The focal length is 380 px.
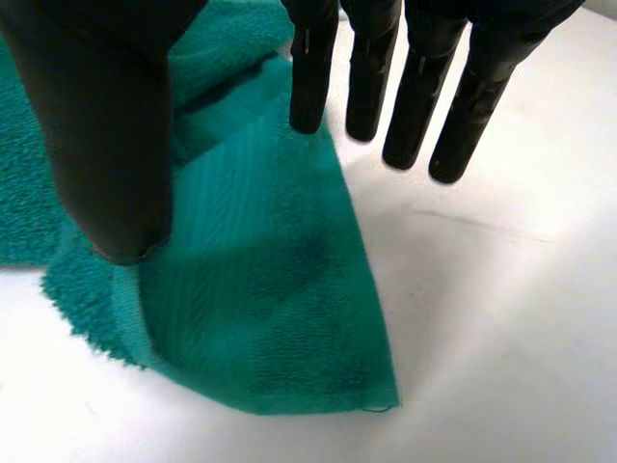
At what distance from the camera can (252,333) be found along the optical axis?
0.155 meters

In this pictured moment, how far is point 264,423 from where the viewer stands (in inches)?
5.66

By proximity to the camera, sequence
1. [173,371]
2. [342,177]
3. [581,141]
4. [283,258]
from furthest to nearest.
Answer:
[581,141] > [342,177] > [283,258] > [173,371]

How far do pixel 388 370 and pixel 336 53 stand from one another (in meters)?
0.274

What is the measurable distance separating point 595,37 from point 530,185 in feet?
1.128

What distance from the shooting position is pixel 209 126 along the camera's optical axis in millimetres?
228

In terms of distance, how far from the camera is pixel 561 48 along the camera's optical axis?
16.09 inches

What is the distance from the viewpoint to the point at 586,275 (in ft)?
0.681

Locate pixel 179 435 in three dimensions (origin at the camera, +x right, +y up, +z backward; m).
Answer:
(-0.046, -0.076, -0.138)

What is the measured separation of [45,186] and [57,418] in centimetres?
10.8

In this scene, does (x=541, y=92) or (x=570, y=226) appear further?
(x=541, y=92)

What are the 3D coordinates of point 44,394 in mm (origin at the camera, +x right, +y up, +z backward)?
(-98, -62, -141)

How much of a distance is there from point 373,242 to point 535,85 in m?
0.261

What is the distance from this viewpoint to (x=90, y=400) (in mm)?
141

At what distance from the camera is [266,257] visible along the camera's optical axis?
178mm

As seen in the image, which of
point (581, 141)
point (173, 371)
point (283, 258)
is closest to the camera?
point (173, 371)

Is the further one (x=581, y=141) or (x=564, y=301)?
(x=581, y=141)

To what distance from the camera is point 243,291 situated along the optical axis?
16.7 cm

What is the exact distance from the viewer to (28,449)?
0.429ft

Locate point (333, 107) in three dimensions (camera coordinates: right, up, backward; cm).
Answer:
(2.0, 8.8, -27.7)

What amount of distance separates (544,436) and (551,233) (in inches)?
4.70

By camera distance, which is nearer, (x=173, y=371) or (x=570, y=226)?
(x=173, y=371)

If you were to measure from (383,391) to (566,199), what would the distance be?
187 millimetres
